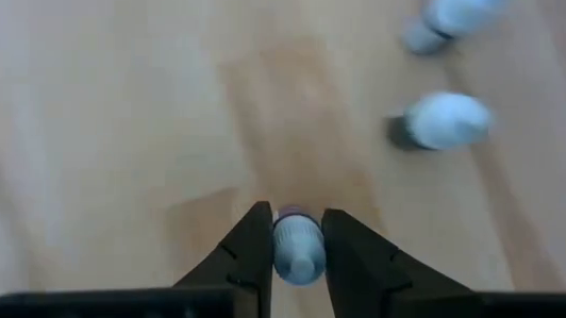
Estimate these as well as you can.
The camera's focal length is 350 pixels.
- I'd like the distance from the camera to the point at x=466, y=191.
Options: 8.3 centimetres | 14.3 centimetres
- 14.3 centimetres
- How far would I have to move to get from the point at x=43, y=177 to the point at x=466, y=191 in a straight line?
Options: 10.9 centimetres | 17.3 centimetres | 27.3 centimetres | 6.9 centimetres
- 17.3 centimetres
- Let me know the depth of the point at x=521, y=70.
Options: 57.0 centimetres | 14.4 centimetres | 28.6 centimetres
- 14.4 centimetres
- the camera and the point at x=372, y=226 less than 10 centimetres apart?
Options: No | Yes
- No
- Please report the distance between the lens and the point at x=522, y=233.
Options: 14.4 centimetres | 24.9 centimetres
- 14.4 centimetres
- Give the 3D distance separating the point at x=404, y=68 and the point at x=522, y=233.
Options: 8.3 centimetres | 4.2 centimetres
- 8.3 centimetres
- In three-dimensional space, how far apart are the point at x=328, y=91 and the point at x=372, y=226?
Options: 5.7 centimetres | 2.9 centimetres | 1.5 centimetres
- 5.7 centimetres
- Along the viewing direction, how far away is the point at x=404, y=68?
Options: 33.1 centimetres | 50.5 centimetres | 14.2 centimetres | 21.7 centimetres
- 14.2 centimetres
